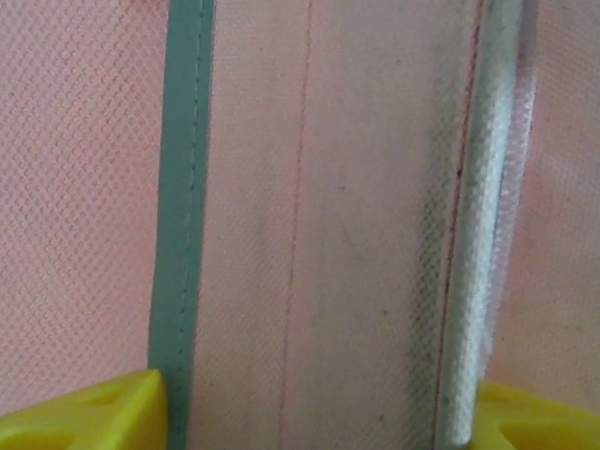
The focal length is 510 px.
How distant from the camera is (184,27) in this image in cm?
8.6

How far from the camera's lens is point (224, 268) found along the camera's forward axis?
0.087 metres

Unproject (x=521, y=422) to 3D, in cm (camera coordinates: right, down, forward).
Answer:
(3.1, 2.8, 7.3)

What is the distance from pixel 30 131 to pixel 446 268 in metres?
0.098

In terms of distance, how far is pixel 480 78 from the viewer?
6.8 centimetres

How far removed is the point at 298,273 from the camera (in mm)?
85

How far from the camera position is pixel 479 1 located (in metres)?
0.069

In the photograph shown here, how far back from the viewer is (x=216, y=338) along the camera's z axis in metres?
0.088

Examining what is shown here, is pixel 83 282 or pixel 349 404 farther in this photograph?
pixel 83 282

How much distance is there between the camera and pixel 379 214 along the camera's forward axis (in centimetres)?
7.9

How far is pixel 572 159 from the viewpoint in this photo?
0.085m

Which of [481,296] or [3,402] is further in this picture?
[3,402]

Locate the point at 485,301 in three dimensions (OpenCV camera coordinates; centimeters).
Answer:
(2.5, 1.0, 7.0)

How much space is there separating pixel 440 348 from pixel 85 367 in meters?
0.085

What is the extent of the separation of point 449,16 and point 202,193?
4.8 centimetres

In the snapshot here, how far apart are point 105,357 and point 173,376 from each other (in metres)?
0.039

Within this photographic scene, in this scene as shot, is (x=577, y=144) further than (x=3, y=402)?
No

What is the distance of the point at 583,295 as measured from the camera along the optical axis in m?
0.087

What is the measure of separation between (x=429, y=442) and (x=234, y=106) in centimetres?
6.1

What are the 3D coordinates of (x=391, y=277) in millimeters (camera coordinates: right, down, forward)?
(14, 8, 78)

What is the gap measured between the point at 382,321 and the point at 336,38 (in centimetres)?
4.6
